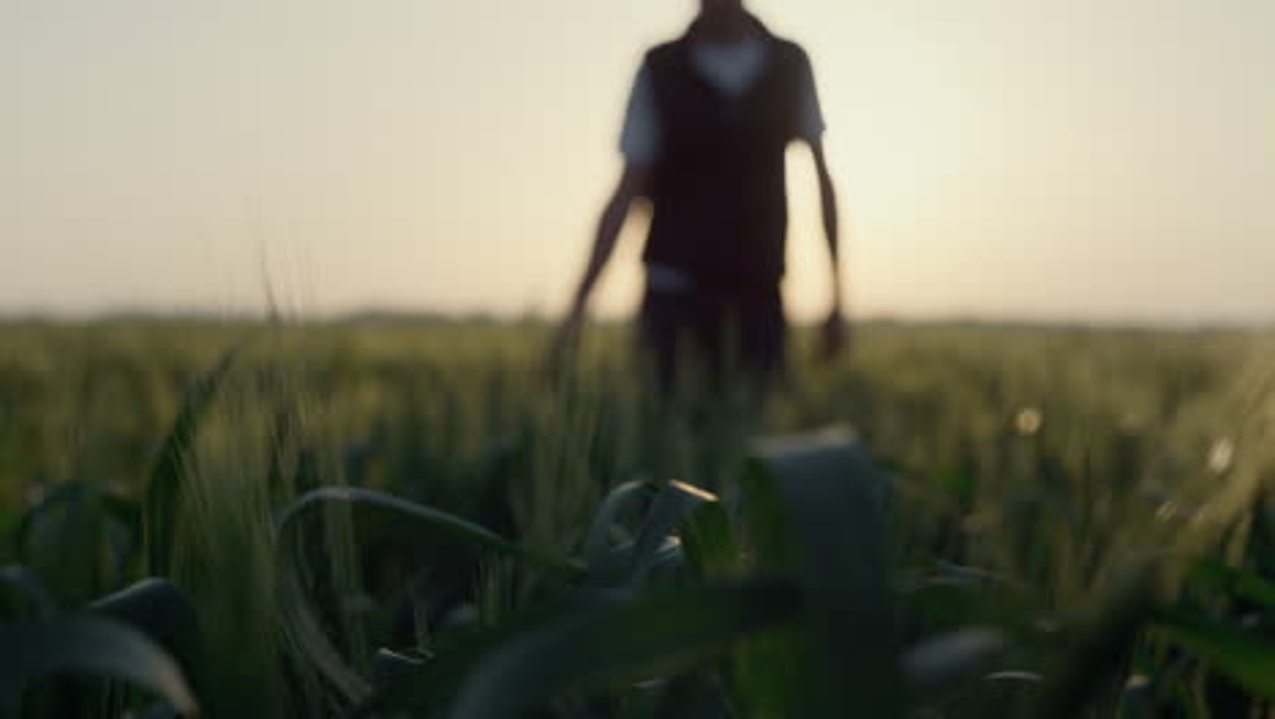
Query: Measure how far the dark trousers at (715, 339) and the point at (682, 309) are from each other.
[a] 0.05 meters [b] 0.11 meters [c] 0.03 meters
Result: b
Query: Relative to the camera, is the dark trousers at (715, 339) farther off than the point at (835, 565)?
[a] No [b] Yes
Result: b
Query: Give the depth of the point at (799, 469) relative to the camera.
[a] 0.18 meters [b] 1.53 meters [c] 0.74 meters [d] 0.36 meters
Result: b
Query: Say the depth of the point at (679, 314).
[a] 4.20 meters [b] 2.02 meters [c] 8.74 meters
Result: a
